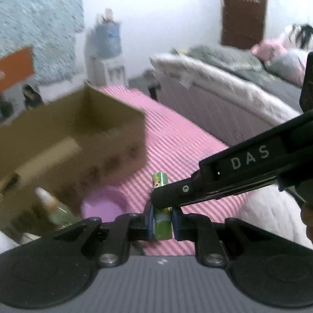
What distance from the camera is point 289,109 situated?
43.1 centimetres

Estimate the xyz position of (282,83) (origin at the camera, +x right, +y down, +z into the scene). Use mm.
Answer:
(631, -378, 684)

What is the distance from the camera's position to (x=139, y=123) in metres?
0.258

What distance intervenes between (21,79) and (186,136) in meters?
1.132

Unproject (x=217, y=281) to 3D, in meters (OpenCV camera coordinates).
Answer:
(0.019, 0.040, 0.045)

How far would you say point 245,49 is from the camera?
2.356 m

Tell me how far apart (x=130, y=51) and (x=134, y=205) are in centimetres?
211.0

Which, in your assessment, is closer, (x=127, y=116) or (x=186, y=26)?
(x=127, y=116)

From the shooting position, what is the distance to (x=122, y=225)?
88 millimetres

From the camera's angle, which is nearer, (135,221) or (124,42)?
(135,221)

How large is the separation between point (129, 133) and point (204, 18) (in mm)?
2989

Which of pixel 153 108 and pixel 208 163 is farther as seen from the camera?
pixel 153 108

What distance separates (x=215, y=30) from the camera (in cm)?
242.7

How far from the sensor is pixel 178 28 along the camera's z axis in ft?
6.696

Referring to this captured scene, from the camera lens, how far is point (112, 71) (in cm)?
168.6

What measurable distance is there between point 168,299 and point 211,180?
0.059 meters

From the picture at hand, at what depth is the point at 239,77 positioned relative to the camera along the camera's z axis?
586 mm
